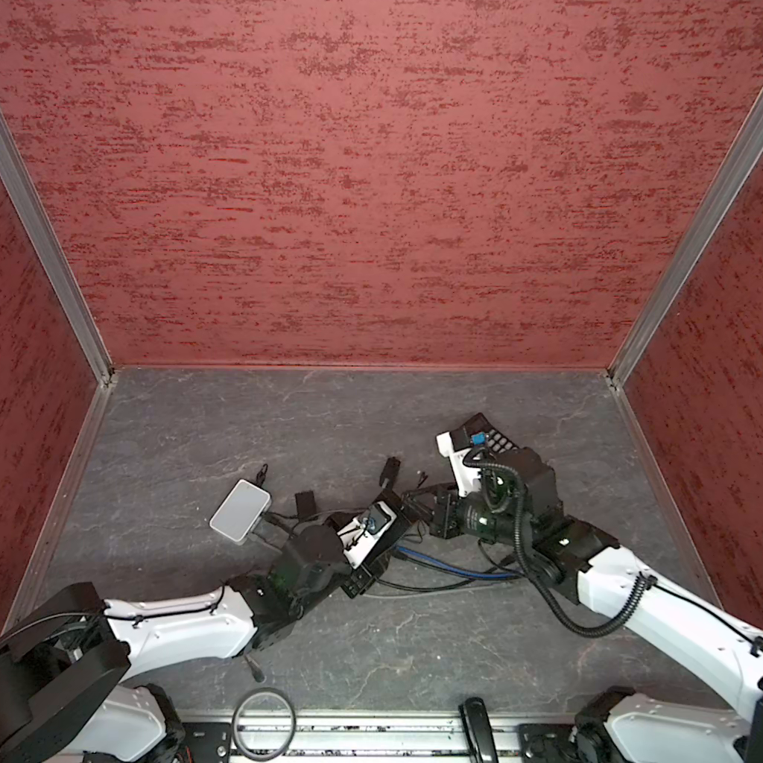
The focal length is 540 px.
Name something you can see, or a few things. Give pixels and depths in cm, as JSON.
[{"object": "blue ethernet cable", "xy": [419, 556], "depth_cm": 94.7}, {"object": "black ethernet cable", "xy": [271, 515], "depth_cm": 98.0}, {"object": "black power adapter with cord", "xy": [305, 501], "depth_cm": 100.7}]
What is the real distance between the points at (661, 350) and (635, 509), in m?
0.357
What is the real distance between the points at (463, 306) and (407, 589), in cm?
58.8
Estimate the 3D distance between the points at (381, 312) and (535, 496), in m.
0.636
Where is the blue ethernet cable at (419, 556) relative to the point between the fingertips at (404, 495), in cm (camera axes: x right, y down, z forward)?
4.3, 12.7, 14.9
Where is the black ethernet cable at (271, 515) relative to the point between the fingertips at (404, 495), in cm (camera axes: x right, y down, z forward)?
-22.0, 6.2, 18.2
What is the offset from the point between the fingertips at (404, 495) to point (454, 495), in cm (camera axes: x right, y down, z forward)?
5.3, -1.4, -9.2
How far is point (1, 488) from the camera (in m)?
0.899
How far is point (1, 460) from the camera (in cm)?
90.8
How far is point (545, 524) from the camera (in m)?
0.633
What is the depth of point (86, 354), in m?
1.202
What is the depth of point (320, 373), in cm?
124.3
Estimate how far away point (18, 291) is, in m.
0.953
